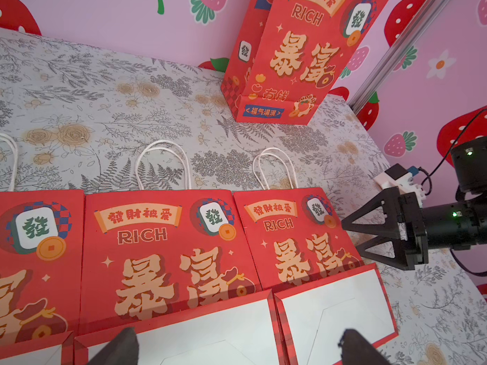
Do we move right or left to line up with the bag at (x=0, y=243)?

left

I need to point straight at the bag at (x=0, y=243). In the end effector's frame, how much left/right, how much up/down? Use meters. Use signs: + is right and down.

[-0.260, 0.059]

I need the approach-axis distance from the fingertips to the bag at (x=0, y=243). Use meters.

0.143

